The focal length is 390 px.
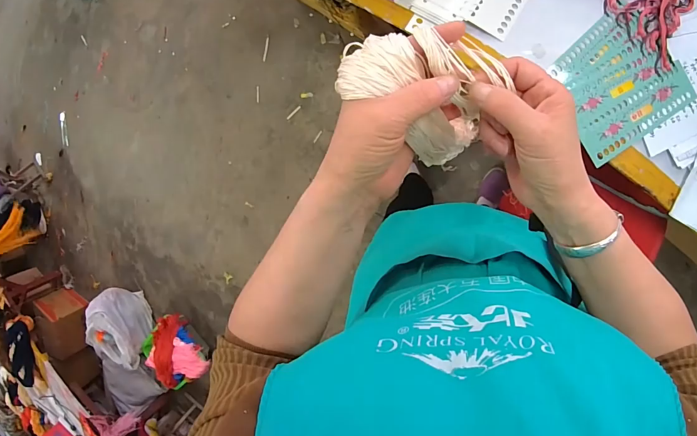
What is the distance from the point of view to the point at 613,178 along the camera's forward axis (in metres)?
0.673

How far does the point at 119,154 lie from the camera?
181.9 cm

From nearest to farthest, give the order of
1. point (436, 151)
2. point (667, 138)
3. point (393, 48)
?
point (393, 48) → point (436, 151) → point (667, 138)

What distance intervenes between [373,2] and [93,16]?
2185 mm

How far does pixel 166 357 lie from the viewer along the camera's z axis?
5.385ft

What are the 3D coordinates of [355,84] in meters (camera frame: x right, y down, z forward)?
(0.003, -0.094, 0.262)

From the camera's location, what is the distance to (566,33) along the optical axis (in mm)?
516

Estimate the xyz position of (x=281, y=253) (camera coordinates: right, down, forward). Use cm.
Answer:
(-5.5, 2.9, 31.3)

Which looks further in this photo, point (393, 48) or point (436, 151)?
point (436, 151)

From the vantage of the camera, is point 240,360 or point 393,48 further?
point 240,360

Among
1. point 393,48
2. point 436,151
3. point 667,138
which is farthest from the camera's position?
point 667,138

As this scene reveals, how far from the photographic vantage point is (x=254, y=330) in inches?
13.32

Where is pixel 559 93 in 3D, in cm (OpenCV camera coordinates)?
(14.9, -9.0, 23.7)

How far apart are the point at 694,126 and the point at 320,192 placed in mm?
652

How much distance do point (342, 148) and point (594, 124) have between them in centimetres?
49.8

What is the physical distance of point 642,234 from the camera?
2.194 feet

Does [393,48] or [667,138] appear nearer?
[393,48]

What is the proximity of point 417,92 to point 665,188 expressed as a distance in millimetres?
564

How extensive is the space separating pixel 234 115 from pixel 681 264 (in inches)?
71.62

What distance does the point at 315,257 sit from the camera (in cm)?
31.0

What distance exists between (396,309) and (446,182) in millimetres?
1061

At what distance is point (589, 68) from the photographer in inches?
20.11

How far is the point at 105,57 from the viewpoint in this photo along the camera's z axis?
1.803 m
